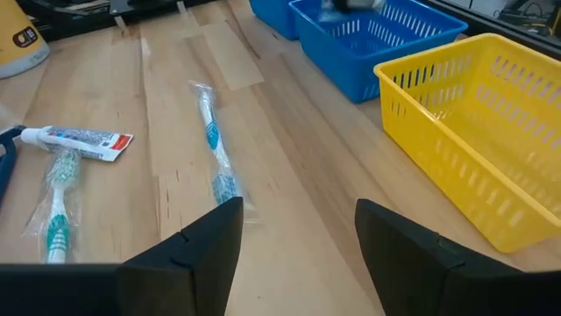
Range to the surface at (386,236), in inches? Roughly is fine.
about 3 inches

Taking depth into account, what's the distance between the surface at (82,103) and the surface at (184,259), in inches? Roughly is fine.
about 14 inches

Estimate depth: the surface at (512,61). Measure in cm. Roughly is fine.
about 22 centimetres

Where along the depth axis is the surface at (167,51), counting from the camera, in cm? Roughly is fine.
about 40 centimetres

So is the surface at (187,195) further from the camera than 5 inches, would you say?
yep

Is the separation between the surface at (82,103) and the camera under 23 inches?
yep

